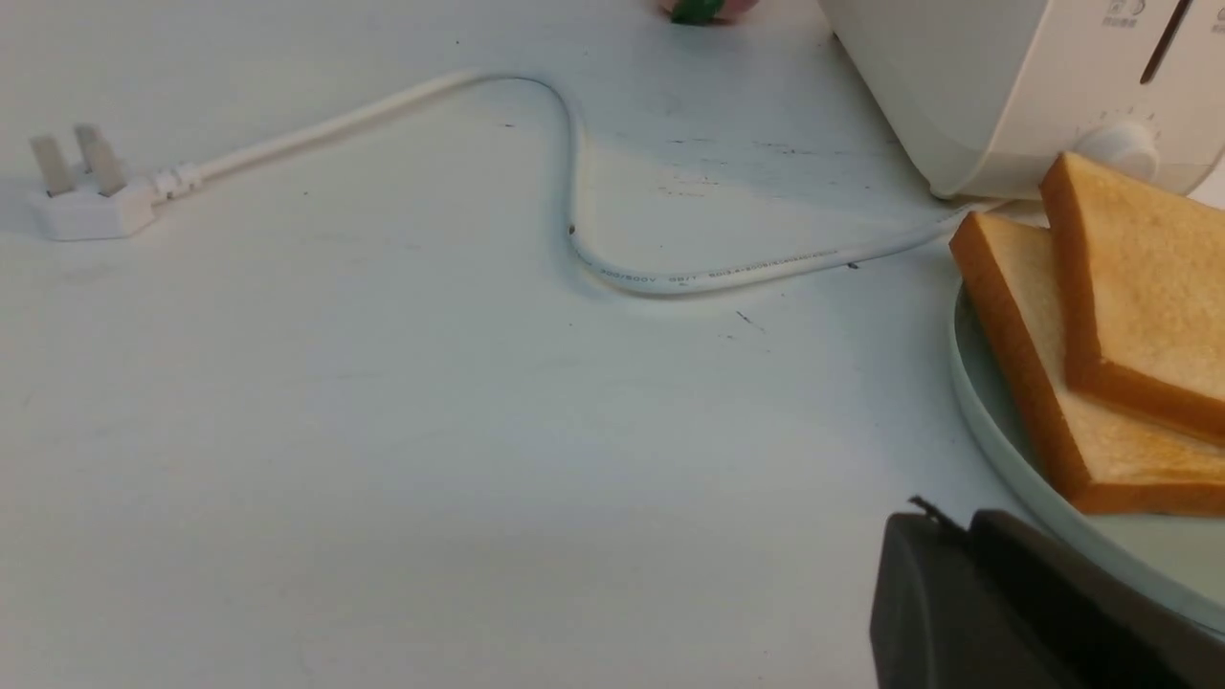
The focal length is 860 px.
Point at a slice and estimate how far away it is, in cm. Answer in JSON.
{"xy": [1124, 465], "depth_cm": 25.1}
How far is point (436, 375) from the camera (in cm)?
28.0
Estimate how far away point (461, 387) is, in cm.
27.8
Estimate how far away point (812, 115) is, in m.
0.442
